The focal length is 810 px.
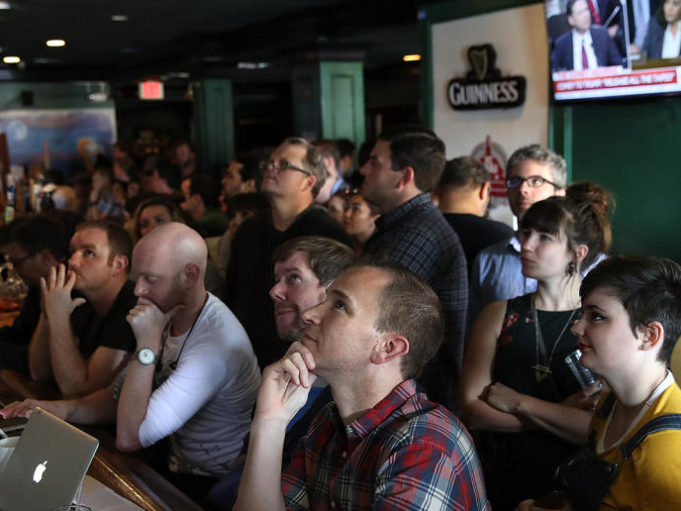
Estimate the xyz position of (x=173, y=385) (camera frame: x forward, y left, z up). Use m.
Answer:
(2.43, 0.50, -0.39)

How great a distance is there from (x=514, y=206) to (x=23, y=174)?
11669mm

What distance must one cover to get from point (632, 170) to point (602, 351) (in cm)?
384

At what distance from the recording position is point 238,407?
2.59 m

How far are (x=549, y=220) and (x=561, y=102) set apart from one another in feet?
10.6

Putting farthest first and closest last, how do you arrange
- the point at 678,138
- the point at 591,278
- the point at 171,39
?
1. the point at 171,39
2. the point at 678,138
3. the point at 591,278

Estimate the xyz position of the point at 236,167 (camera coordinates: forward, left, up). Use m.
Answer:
(6.81, 0.88, 0.74)

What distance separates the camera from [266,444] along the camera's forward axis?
5.51 feet

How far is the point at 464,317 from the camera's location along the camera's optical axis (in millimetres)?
3273

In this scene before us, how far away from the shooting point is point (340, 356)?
1661 mm

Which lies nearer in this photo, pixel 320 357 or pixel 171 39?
pixel 320 357

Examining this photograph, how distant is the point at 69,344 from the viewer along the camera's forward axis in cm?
302

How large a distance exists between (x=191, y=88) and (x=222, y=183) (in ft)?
12.2

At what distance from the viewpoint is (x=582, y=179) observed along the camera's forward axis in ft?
18.9

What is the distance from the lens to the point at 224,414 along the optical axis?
2.57 meters

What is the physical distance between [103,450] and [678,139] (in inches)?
159

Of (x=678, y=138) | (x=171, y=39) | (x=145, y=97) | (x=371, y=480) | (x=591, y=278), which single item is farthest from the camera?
(x=145, y=97)

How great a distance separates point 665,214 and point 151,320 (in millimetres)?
3761

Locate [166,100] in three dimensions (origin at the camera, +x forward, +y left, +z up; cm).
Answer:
(1733, 374, 334)

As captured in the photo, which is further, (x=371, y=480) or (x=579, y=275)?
(x=579, y=275)

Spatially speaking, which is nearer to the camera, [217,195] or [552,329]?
[552,329]

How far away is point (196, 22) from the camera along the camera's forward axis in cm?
911

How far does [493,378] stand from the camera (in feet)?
8.41
